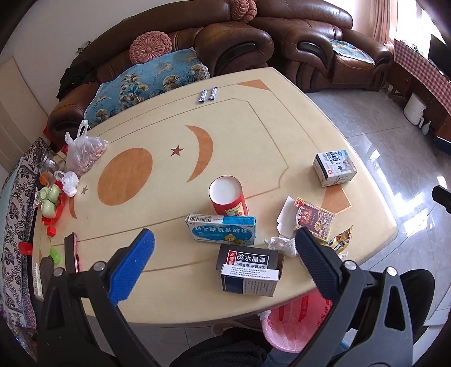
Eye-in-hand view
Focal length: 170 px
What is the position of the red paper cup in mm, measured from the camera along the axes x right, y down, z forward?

(3, 23, 263)

